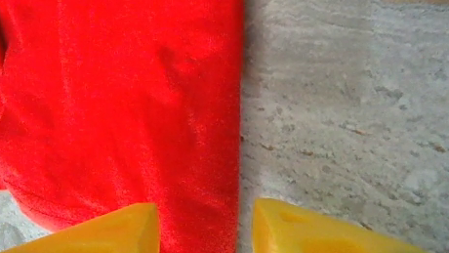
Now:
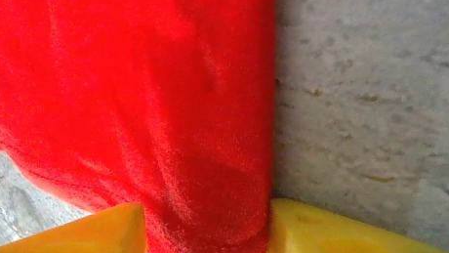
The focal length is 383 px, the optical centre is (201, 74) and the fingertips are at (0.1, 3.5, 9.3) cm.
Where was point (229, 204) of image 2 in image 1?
[205, 234]
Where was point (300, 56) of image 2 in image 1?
[258, 120]
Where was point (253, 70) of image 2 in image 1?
[223, 130]
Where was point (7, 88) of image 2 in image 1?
[18, 135]
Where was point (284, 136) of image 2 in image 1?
[247, 180]
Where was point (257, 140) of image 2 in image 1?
[227, 183]
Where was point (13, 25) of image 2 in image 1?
[28, 83]
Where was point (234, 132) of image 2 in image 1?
[210, 177]
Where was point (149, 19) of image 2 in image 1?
[146, 86]
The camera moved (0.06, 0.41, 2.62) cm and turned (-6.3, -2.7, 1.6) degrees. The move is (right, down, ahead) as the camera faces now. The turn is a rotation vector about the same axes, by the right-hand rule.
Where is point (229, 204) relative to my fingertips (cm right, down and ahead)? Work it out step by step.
Match in image 1: (205, 234)
Lens distortion: small, but the parallax is too slight for a reliable depth
Estimated depth ≈ 8.5 cm
Right of the camera = (x − centre x) × depth ÷ focal length = (229 − 201) × 8.5 ÷ 383 = 0.6 cm
Down from the camera = (y − centre y) × depth ÷ focal length = (204 − 74) × 8.5 ÷ 383 = 2.9 cm
Offset = (right, down, depth) − fingertips = (0.6, 2.9, 8.5) − (0.1, 3.5, 9.3) = (0.5, -0.6, -0.8) cm
Would the fingertips close on that exact spot? yes
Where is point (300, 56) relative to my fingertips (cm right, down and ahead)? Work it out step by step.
Match in image 1: (258, 120)
Lens distortion: small
With the camera's turn undone = (258, 120) rotated by (6.3, 2.7, -1.6) degrees = (277, 76)
Disparity in x = 277 − 300 = -23 px
Pixels from centre = 277 − 201 = 76 px
Depth = (focal length × move right − pixels from centre × move ahead) ÷ disparity = (383 × 0.06 − 76 × 2.62) ÷ (-23) = (22.98 − 199.12) ÷ (-23) = -176.14 ÷ (-23) = 7.7 cm
Right of the camera = (x − centre x) × depth ÷ focal length = (300 − 201) × 7.7 ÷ 383 = 2.0 cm
Down from the camera = (y − centre y) × depth ÷ focal length = (56 − 74) × 7.7 ÷ 383 = -0.4 cm
Offset = (right, down, depth) − fingertips = (2.0, -0.4, 7.7) − (0.1, 3.5, 9.3) = (1.9, -3.9, -1.6) cm
Would the fingertips close on that exact spot? no
